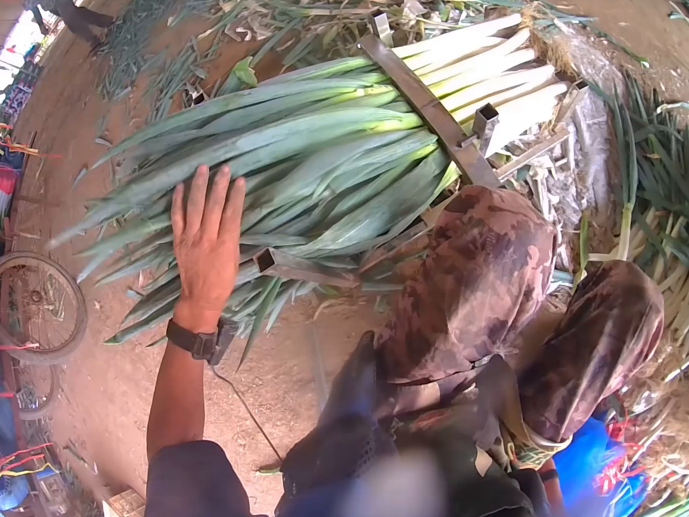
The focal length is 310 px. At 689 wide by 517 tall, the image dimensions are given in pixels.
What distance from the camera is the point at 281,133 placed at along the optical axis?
344mm

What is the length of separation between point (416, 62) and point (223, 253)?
0.465 meters

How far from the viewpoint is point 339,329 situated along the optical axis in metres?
0.809

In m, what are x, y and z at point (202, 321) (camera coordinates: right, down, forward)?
(-0.171, 0.077, 0.340)

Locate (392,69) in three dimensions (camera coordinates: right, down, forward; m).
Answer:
(0.085, -0.323, 0.450)

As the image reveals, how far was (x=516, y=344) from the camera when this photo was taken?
2.268ft

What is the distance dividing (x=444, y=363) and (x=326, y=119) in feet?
1.125

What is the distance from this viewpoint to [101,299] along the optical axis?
3.838 feet

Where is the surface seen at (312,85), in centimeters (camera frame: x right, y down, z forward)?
(-4.7, -26.7, 41.9)

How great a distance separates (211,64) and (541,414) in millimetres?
1632

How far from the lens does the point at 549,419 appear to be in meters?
0.315

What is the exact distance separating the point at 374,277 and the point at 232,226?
51.1 cm

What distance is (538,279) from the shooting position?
0.300 m

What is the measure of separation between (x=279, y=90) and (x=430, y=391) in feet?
1.589

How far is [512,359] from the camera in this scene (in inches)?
27.32

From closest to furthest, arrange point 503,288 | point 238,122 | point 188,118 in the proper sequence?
point 503,288 < point 188,118 < point 238,122

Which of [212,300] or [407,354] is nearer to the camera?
[212,300]

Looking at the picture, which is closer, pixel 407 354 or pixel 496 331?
pixel 496 331

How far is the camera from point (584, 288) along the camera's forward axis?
0.386 meters

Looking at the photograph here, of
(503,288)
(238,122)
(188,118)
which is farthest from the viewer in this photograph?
(238,122)

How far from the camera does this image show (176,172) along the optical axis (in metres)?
0.318

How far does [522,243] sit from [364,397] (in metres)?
0.237
